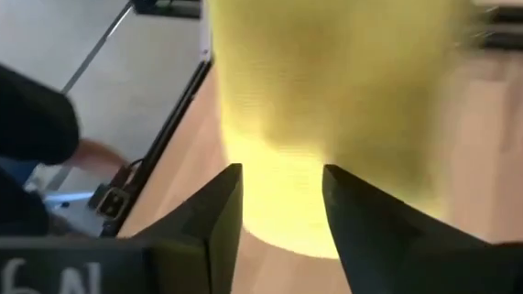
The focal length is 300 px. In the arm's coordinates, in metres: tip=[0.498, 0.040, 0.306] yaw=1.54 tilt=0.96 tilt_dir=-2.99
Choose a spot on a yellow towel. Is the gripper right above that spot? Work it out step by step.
Yellow towel: pixel (336, 37)
Spot straight below the gripper: (285, 203)
Gap right in the image ≈ 0.029 m
Gap up in the image ≈ 0.040 m
Image right, in the arm's axes = (cos(yaw), sin(yaw)) = (cos(1.54), sin(1.54)) = (0.031, 1.000)
Image up, in the arm's axes = (-sin(yaw), cos(yaw)) = (-1.000, 0.031)
Move = gap right × image right + gap up × image up = 0.029 × (0.031, 1.000) + 0.040 × (-1.000, 0.031) = (-0.039, 0.030) m
New position = tip + move = (0.498, 0.040) + (-0.039, 0.030) = (0.459, 0.070) m
Distance to move = √((-0.039)² + 0.030²) = 0.049 m
Lined up (within 0.02 m)? 0.049 ≥ 0.02, so no
